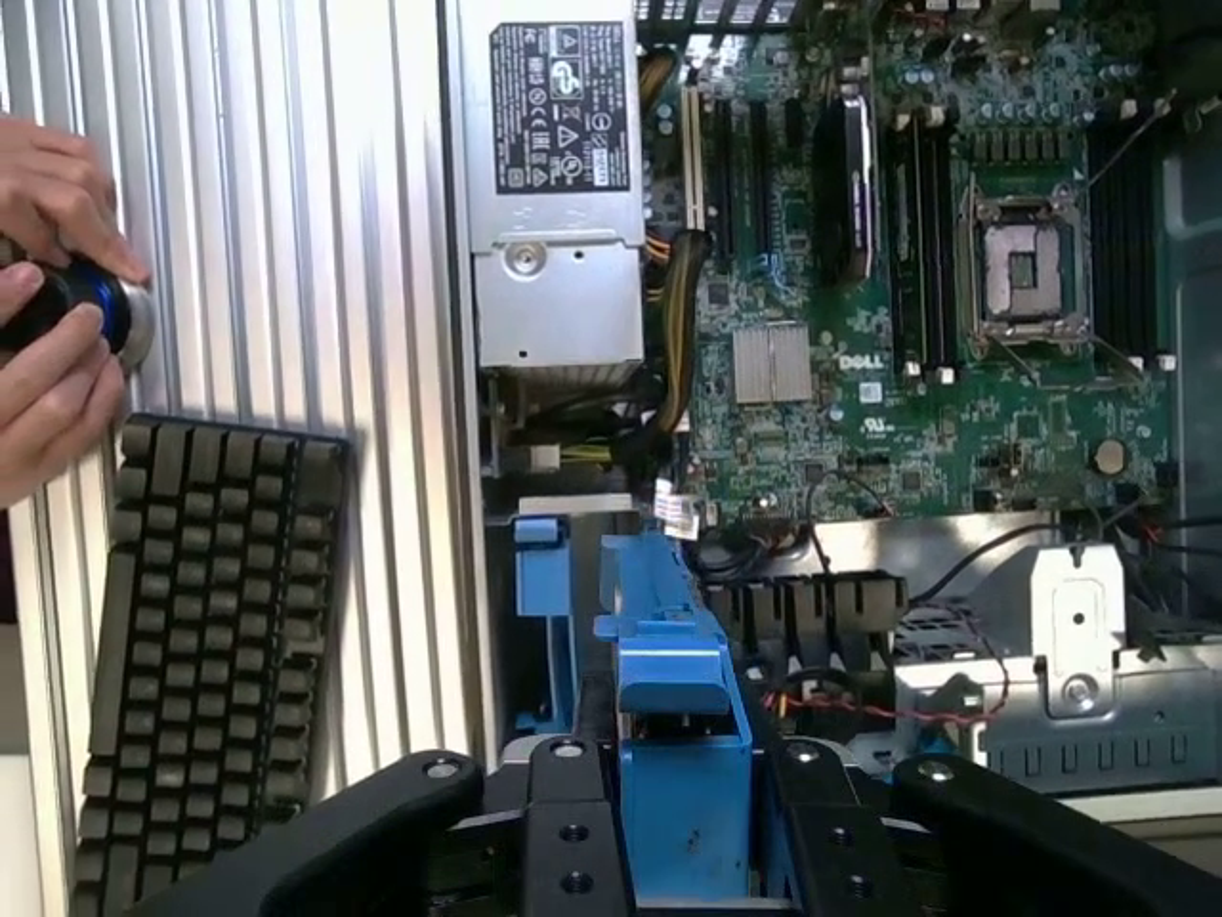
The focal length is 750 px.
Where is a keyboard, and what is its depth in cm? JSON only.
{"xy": [226, 514], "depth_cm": 41.7}
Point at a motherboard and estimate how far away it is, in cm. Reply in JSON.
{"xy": [923, 190], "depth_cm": 43.4}
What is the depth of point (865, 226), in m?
0.37
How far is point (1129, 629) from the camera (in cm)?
37.2
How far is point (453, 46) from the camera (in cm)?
27.7
